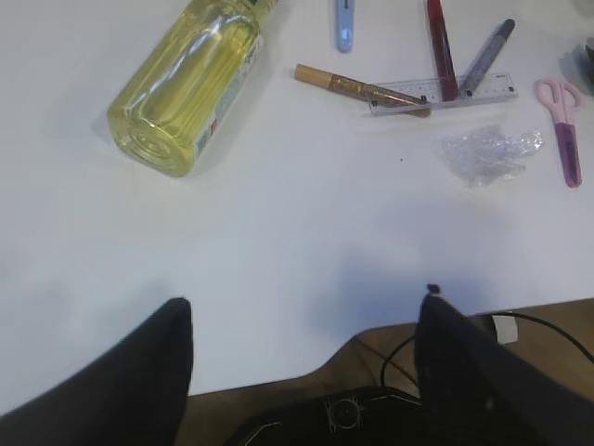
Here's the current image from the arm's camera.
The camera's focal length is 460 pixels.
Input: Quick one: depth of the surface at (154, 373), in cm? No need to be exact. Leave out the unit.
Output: 9
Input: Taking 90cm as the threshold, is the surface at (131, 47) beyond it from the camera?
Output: no
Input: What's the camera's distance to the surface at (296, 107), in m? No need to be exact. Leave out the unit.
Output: 0.40
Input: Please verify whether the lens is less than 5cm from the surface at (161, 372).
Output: no
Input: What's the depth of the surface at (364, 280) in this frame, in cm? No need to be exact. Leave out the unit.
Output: 35
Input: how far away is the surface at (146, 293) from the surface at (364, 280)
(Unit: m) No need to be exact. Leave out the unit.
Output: 0.16
